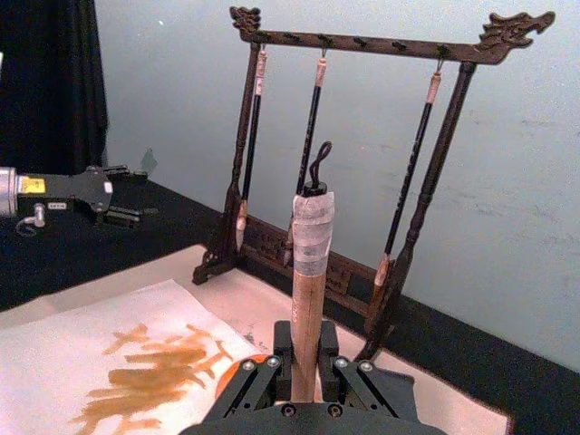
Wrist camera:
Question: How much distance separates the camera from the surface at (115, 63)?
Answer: 913 mm

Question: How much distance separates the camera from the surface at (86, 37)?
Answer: 904 mm

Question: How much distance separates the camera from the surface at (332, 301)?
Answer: 508 mm

